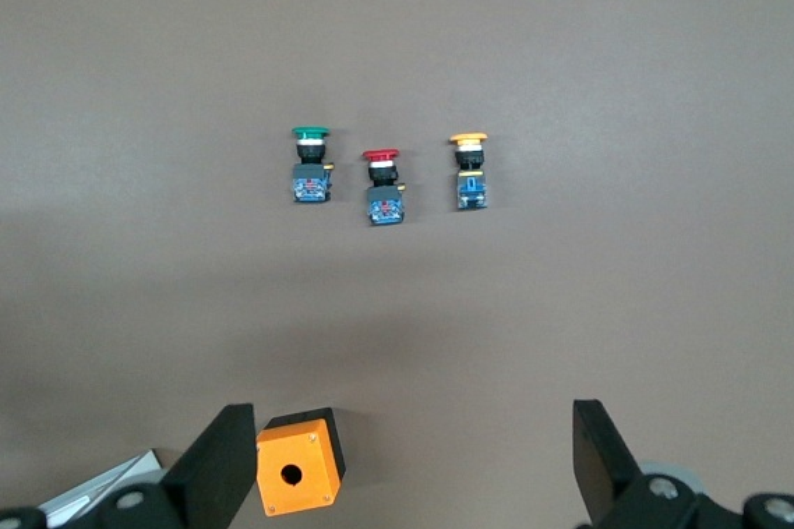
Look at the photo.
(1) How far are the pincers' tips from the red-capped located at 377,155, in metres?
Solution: I estimate 0.420 m.
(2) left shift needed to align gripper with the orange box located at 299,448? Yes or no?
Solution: Yes
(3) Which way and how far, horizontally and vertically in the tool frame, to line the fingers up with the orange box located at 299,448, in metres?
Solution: It's 0.139 m left and 0.222 m down in the gripper's frame.
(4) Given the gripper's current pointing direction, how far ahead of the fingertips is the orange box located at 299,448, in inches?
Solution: Roughly 14.2 in ahead of the tips.
